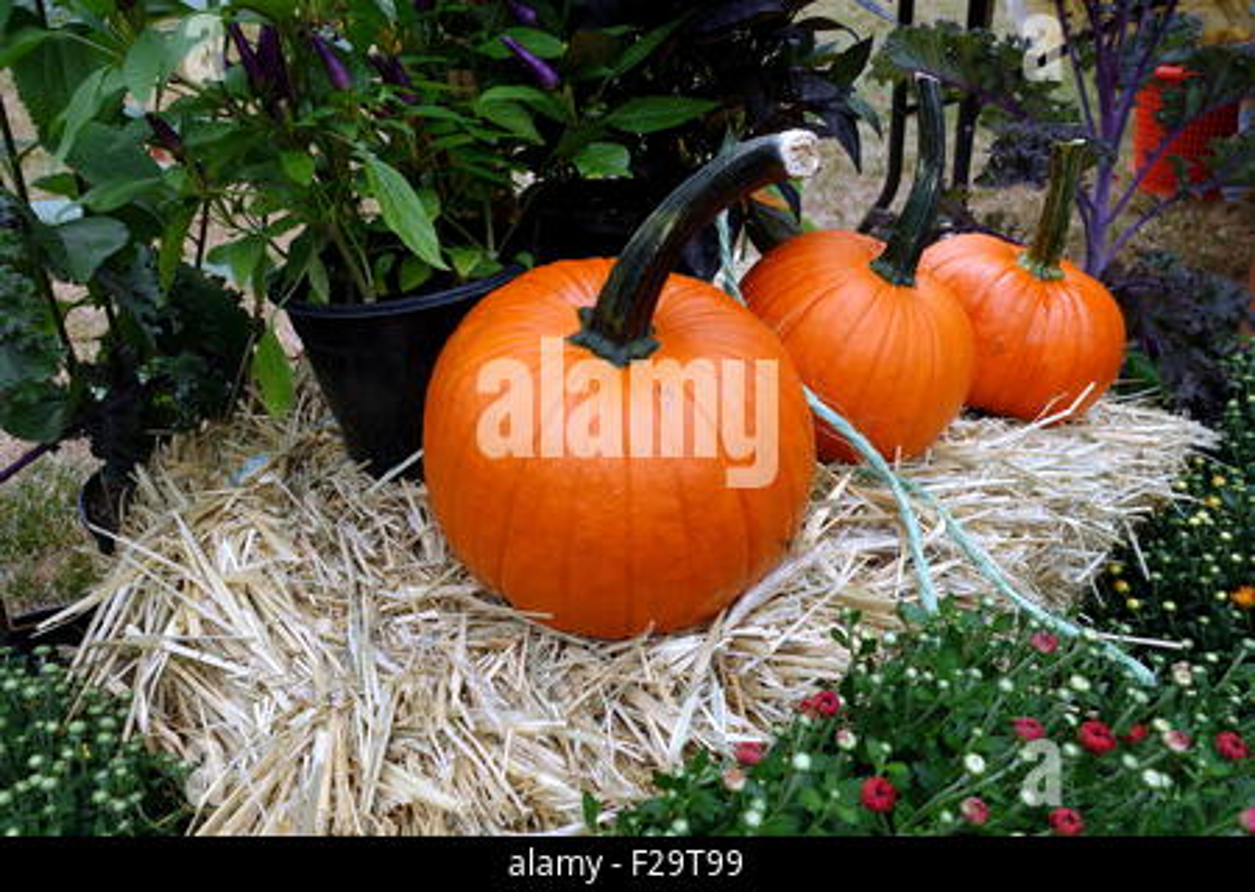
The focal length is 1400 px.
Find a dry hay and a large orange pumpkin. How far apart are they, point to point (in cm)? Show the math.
Dry hay: at (500, 698), depth: about 91.1 cm
Large orange pumpkin: at (598, 478), depth: about 88.8 cm
Offset in the image plane: about 15.7 cm
Depth offset = 91.1 - 88.8 = 2.3 cm
Total distance = sqrt(offset in the image plane^2 + depth offset^2) = sqrt(15.7^2 + 2.3^2) = 15.9 cm
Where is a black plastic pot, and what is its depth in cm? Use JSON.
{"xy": [383, 366], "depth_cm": 102.5}
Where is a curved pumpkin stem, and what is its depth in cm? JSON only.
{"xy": [673, 232], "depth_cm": 86.7}
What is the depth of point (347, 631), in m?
0.951
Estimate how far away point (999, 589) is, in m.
0.988
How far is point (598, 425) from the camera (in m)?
0.888
